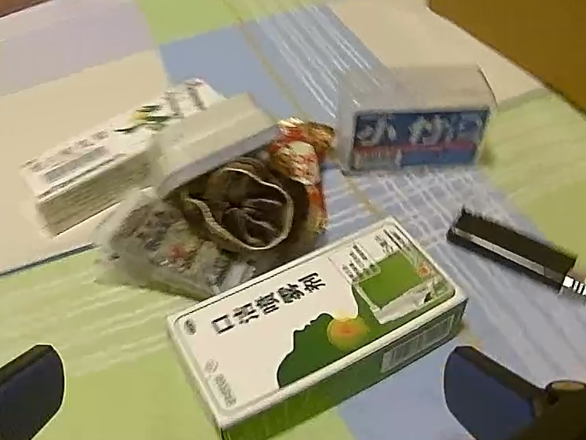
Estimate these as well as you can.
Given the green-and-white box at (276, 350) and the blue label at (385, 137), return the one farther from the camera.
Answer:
blue label
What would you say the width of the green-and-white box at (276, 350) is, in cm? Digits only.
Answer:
6.2
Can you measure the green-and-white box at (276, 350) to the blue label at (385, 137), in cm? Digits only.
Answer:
13.7
